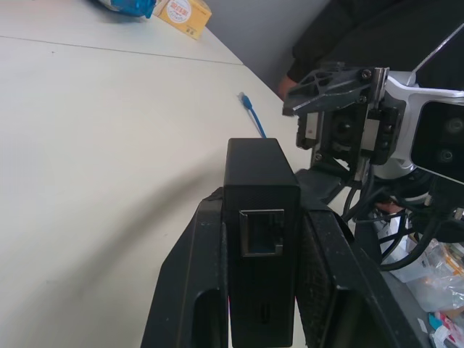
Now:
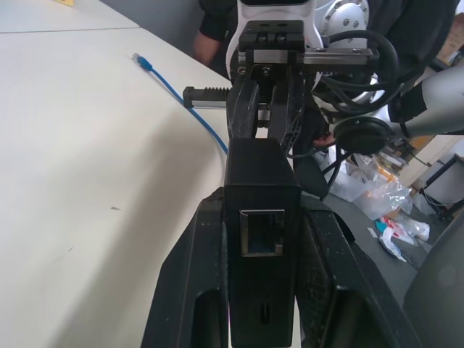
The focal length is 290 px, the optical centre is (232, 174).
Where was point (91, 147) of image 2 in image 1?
[194, 160]
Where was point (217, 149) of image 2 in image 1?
hidden
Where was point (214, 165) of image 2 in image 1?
hidden
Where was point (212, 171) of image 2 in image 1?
hidden
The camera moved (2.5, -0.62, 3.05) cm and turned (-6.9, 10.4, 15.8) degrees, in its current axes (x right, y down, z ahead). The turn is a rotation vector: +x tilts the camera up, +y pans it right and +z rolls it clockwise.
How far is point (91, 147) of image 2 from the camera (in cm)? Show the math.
Same point in image 1: (194, 160)
Lens distortion: small
Corrected for the turn = (194, 160) rotated by (6.9, -10.4, -15.8) degrees = (131, 143)
Disparity in x = 131 - 91 = 40 px
Pixels from centre = 131 - 232 = -101 px
Depth = (focal length * move right - pixels from centre * move ahead) / disparity = (290 * 2.5 - (-101) * 3.05) / 40 = (725 - (-308.05)) / 40 = 1033.05 / 40 = 25.8 cm
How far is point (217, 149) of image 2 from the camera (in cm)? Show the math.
Same point in image 1: hidden, so can't triangulate
Depth by eye ~ 36.6 cm
